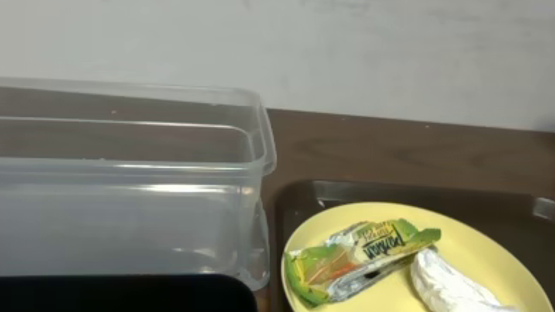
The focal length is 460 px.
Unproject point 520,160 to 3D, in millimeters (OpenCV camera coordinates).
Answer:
(289, 6, 554)

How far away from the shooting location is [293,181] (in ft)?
1.503

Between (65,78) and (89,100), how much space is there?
245 mm

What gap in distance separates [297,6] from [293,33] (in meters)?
0.032

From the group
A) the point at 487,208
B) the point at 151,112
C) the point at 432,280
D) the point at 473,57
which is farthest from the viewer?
the point at 473,57

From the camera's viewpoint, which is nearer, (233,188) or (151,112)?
(233,188)

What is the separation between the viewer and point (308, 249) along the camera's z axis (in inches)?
13.40

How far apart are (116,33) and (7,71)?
152 mm

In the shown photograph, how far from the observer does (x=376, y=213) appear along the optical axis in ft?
1.280

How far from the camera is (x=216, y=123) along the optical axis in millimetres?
392

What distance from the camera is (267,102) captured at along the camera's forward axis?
23.99 inches

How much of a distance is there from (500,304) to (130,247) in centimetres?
26.2

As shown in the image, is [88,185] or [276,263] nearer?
[88,185]

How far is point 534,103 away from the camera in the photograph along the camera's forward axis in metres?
0.619

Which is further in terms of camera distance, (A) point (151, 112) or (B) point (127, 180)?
(A) point (151, 112)

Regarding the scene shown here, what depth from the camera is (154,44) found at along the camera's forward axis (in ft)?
1.859

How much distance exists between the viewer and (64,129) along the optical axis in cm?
38.2

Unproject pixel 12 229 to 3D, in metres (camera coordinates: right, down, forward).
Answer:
(-0.184, 0.051, 0.308)

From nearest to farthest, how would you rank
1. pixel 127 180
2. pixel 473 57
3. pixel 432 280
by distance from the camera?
pixel 127 180
pixel 432 280
pixel 473 57

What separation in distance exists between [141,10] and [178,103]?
22.3 cm

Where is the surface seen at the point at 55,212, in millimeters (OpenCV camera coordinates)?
(-144, 37, 292)

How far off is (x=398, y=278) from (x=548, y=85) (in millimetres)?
413

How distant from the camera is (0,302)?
261 millimetres
